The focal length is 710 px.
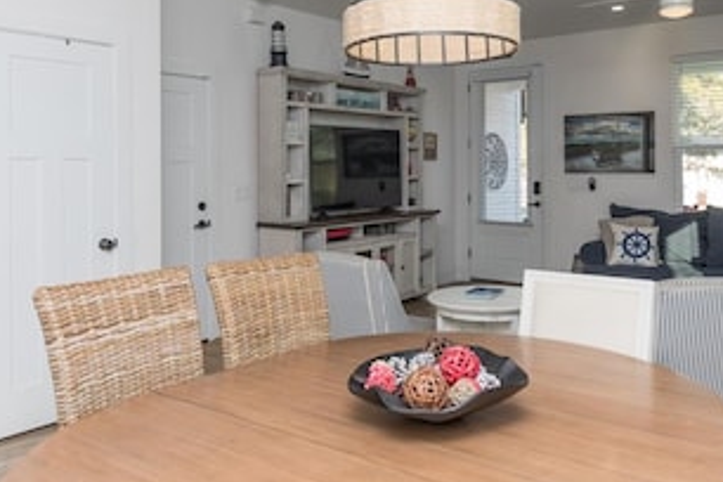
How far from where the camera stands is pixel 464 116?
7.53m

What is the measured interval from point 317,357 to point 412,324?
1.93 m

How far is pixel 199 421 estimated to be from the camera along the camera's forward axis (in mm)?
1558

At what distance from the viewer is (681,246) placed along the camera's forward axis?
5.37 metres

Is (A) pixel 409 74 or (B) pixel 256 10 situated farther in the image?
(A) pixel 409 74

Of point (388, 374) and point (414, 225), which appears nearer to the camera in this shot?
point (388, 374)

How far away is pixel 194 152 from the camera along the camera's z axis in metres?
5.00

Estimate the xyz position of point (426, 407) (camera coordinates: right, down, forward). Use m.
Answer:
(0.13, 0.33, 1.46)

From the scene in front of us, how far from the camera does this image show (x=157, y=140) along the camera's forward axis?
13.1 feet

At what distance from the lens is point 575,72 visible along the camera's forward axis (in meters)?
6.75

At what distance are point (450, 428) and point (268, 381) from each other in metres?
0.53

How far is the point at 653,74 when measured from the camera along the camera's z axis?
6.31 metres

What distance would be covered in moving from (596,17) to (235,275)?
4.91 metres

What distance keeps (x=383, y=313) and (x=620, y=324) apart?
49.3 inches

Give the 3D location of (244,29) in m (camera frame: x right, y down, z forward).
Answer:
(-0.89, -1.61, 5.29)

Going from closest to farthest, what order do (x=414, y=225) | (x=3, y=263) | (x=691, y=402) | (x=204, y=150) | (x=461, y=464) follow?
(x=461, y=464) → (x=691, y=402) → (x=3, y=263) → (x=204, y=150) → (x=414, y=225)

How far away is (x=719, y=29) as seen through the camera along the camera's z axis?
593cm

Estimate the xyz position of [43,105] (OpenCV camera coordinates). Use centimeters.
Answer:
(-158, -68, 351)

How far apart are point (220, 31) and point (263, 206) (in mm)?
1340

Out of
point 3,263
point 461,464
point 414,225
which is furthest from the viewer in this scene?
point 414,225

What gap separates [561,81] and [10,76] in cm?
508

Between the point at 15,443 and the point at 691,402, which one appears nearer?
the point at 691,402

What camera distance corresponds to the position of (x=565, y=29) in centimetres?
648
